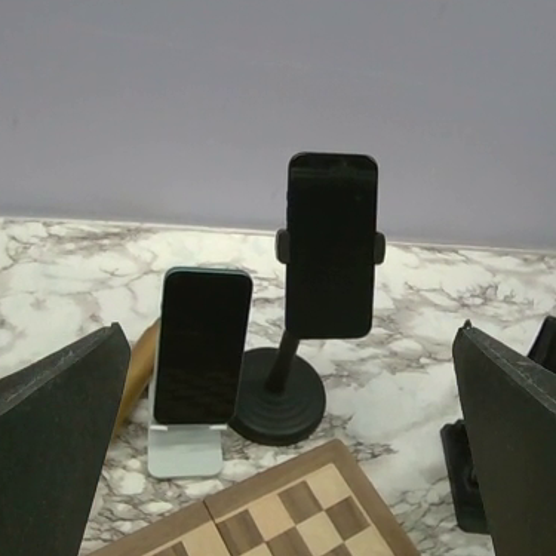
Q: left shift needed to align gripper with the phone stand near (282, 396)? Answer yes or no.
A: Yes.
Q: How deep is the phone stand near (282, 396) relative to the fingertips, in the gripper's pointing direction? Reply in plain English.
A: Looking down the gripper's axis, the fingertips are behind the phone stand near (282, 396) by 20 cm.
